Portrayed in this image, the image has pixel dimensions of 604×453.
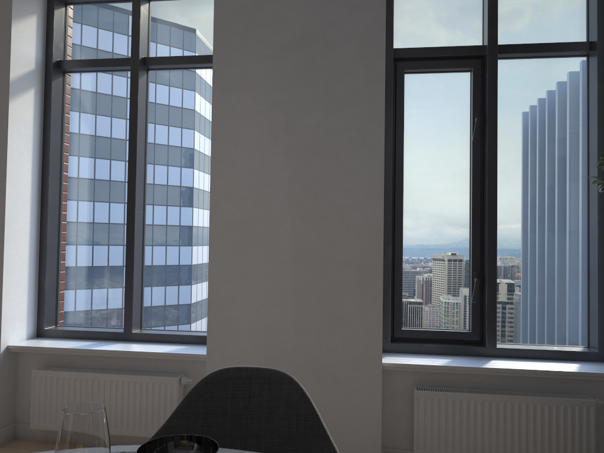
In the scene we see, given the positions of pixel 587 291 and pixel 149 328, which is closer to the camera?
pixel 587 291

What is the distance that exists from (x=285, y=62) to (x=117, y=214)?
159 cm

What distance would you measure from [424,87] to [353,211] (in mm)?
1040

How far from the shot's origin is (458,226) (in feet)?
10.8

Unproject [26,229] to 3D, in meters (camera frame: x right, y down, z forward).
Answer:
(-1.80, 0.02, 3.41)

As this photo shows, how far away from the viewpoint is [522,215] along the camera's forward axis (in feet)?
10.6

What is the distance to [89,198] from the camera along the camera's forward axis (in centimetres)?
364

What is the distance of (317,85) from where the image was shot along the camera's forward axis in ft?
9.76

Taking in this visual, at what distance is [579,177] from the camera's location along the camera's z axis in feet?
10.5

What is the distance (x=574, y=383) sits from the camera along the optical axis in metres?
2.87

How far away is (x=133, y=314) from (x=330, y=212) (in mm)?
1520

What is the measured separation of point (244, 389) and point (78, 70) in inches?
118

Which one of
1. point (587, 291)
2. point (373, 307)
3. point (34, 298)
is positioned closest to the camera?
point (373, 307)

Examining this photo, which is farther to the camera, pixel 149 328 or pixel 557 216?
pixel 149 328

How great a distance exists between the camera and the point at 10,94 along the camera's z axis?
3.25m

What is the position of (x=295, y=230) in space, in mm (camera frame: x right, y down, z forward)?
(-38, 25, 2965)

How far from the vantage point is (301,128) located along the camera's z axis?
117 inches

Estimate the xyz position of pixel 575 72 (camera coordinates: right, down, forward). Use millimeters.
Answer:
(1690, -948, 3227)

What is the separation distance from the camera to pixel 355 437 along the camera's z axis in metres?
2.88

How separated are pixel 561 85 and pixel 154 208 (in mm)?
2737

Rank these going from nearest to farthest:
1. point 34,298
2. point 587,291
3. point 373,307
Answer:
point 373,307 < point 587,291 < point 34,298

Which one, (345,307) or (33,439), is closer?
(345,307)

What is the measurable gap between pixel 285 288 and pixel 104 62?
205cm
